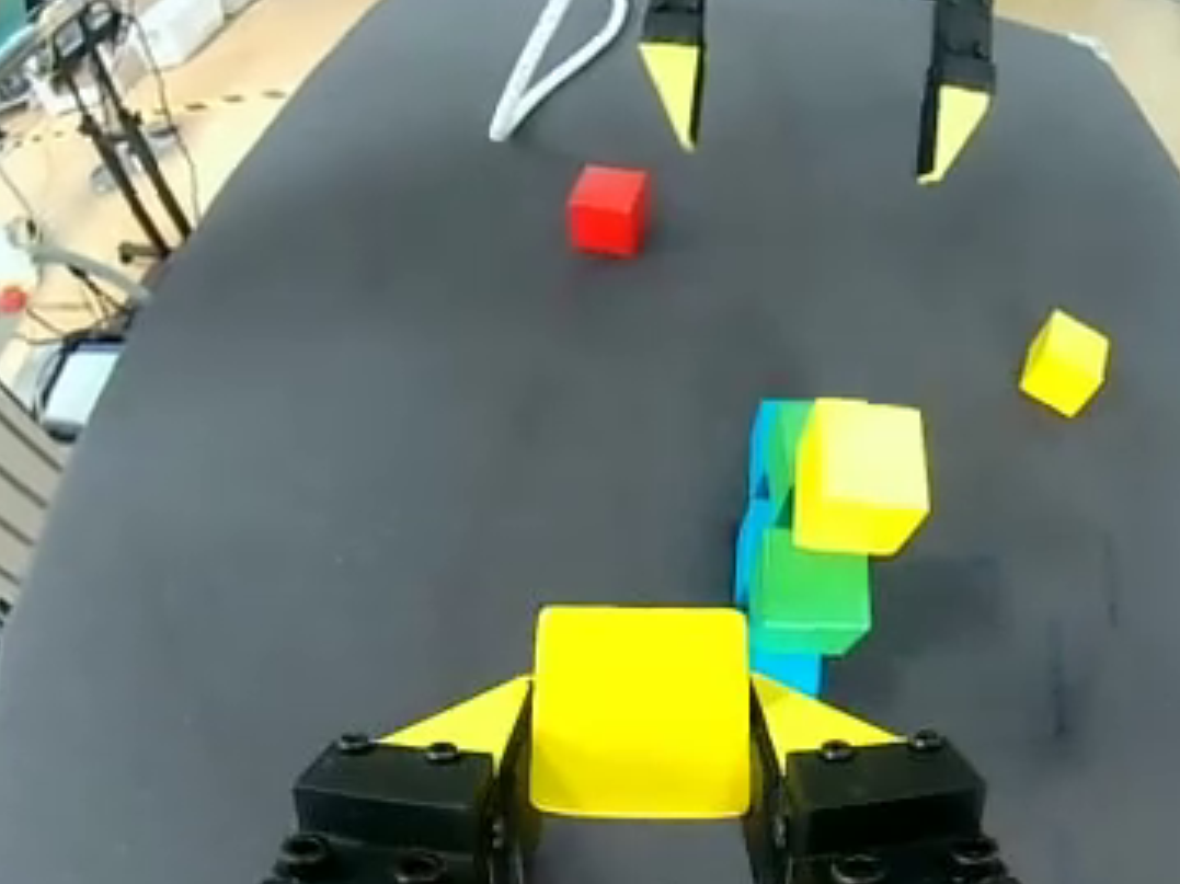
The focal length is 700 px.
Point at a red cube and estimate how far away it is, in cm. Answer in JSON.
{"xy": [613, 195], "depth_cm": 30.8}
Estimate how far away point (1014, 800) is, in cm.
20.0
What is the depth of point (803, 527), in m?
0.181
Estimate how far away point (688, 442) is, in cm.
27.4
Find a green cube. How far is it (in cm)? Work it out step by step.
Location: (810, 603)
Endpoints: (807, 651), (813, 552)
Size in the image = √((813 − 807)² + (651 − 552)²) = 99 px
Physical size ≈ 2.8 cm
Distance from the camera = focal length × physical size ÷ size in the image = 700 × 2.8 ÷ 99 = 19.8 cm
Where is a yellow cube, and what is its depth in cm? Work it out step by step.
Location: (859, 448)
Endpoints: (858, 553), (868, 406)
Size in the image = √((868 − 858)² + (553 − 406)²) = 147 px
Physical size ≈ 3.9 cm
Distance from the camera = focal length × physical size ÷ size in the image = 700 × 3.9 ÷ 147 = 18.6 cm
